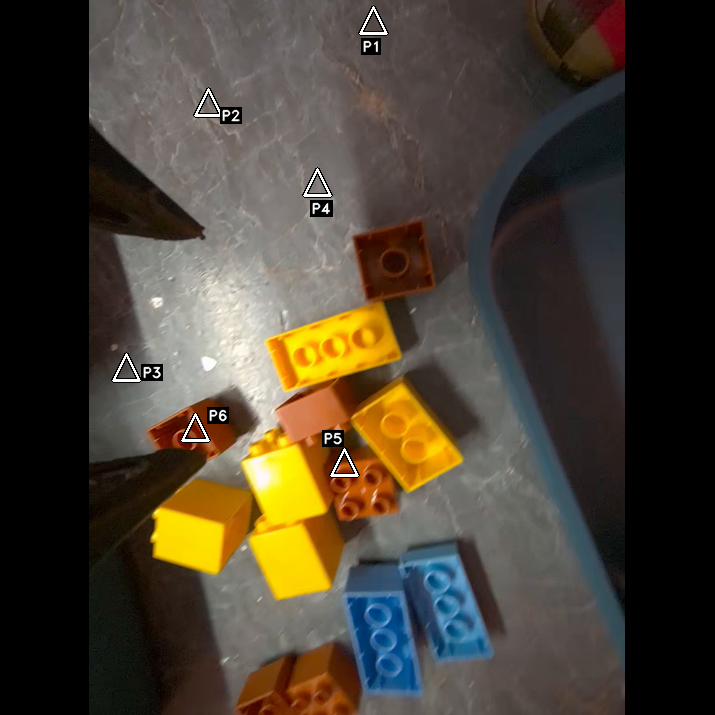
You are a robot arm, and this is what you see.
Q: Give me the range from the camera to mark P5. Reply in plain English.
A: 0.167 meters from the camera.
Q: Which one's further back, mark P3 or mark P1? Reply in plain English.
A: Mark P3 sits farther back.
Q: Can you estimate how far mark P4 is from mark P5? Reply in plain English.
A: Close to 0.153 meters.
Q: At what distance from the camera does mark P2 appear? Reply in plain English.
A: I'd say 0.162 meters.
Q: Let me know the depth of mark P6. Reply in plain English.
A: Estimated at 0.175 meters.
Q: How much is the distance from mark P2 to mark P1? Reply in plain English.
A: About 0.091 meters, straight-line.
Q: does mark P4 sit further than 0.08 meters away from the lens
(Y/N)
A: Y
